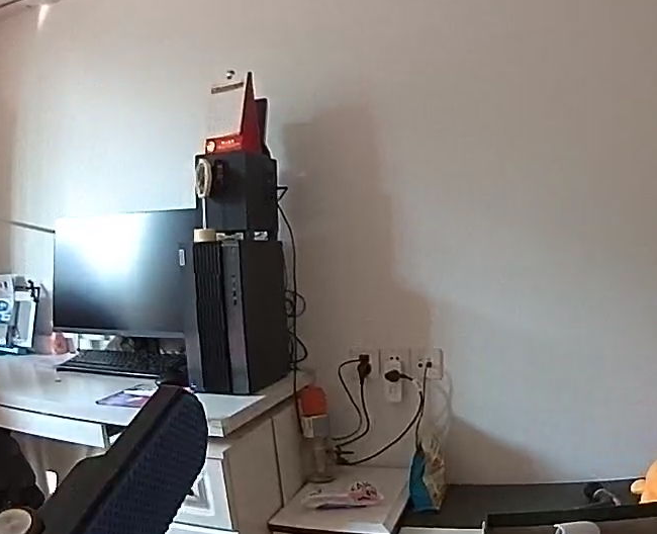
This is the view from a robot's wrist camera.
> If you stretched a string from the spot at pixel (466, 73) straight to the spot at pixel (77, 25), how long would it be?
1.45 meters
> If you measured from the camera, would the spot at pixel (487, 196) or the spot at pixel (77, 25) be closer?
the spot at pixel (487, 196)
> Depth comparison between the spot at pixel (265, 405) and the spot at pixel (189, 237): which is farther?
the spot at pixel (189, 237)
> If you stretched a string from the spot at pixel (487, 196) straight to the spot at pixel (265, 405), how long would it be?
0.78 meters
> What's the camera depth reading for the spot at pixel (466, 73)?
1.61 meters
> What's the range from the camera to the spot at pixel (514, 84)?
1.57 meters
